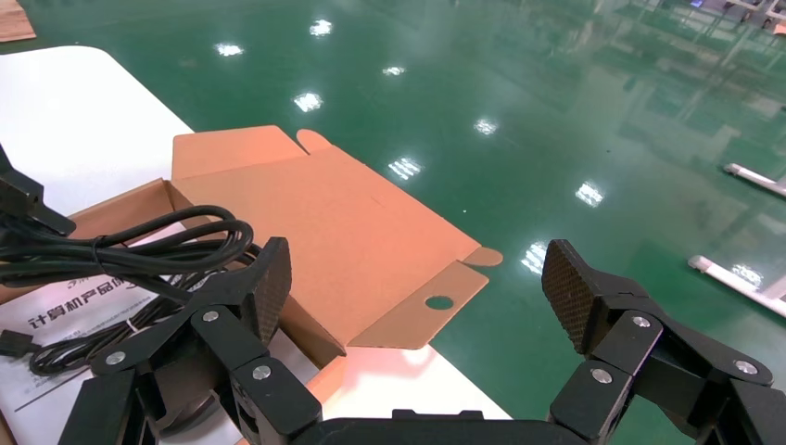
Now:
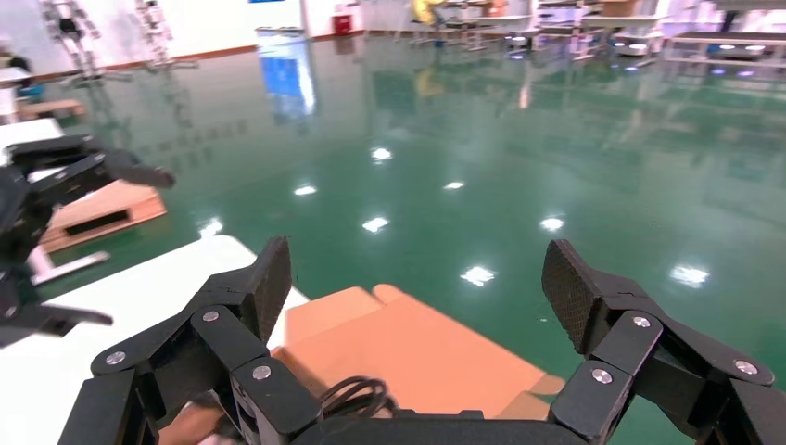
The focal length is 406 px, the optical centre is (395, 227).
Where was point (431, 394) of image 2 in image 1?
[348, 258]
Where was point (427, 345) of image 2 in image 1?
[350, 205]
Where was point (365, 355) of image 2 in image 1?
[271, 209]
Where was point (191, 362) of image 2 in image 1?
on the gripper
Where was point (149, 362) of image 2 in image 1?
on the gripper
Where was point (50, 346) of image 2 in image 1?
out of view
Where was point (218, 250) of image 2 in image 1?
[88, 75]
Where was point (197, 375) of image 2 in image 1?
on the gripper
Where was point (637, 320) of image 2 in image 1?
on the gripper
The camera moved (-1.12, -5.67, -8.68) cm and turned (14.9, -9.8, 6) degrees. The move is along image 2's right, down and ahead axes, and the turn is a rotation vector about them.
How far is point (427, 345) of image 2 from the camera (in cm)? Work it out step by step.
Match in image 1: (350, 205)
Lens distortion: small
With the camera's turn undone = (350, 205) rotated by (-14.9, 9.8, -6) degrees = (423, 313)
Disparity in y = 313 - 345 = -32 px
Pixels from centre = 313 - 227 = 86 px
Depth = (focal length × move down - pixels from centre × move ahead) / disparity = (406 × (-5.67) - 86 × (-8.68)) / (-32) = (-2302.02 - (-746.48)) / (-32) = -1555.54 / (-32) = 48.6 cm
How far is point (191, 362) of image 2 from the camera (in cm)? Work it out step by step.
Match in image 1: it moves with the camera, so can't triangulate
Estimated depth ≈ 9.5 cm
